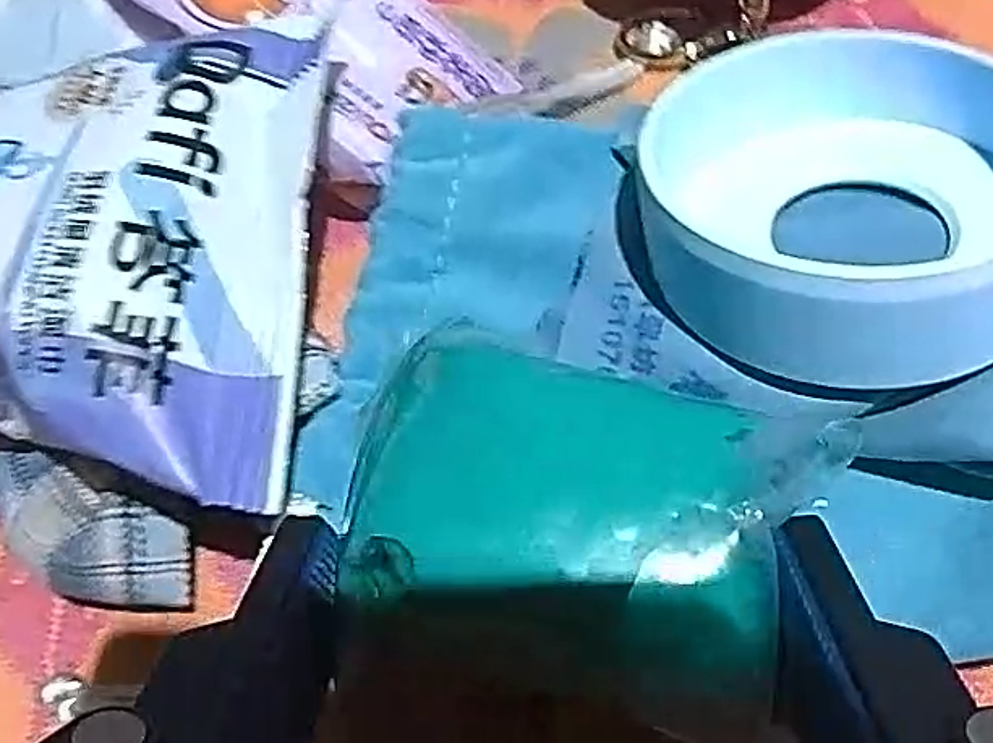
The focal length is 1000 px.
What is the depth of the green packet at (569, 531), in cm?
11.2
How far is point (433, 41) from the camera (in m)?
0.194
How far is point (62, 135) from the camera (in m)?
0.144
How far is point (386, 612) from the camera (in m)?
0.104
